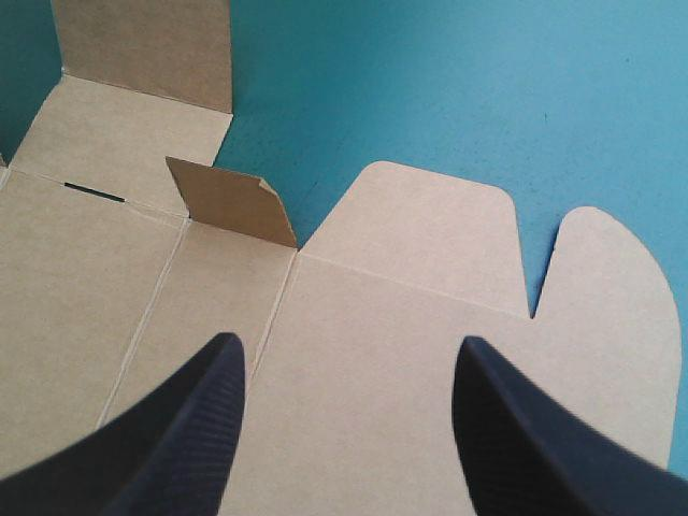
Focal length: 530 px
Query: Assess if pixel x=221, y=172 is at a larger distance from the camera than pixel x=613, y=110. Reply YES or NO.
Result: NO
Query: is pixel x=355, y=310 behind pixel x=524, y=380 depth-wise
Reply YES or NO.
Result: YES
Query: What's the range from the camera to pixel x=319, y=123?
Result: 46.1 cm
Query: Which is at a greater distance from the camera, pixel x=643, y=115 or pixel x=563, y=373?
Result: Pixel x=643, y=115
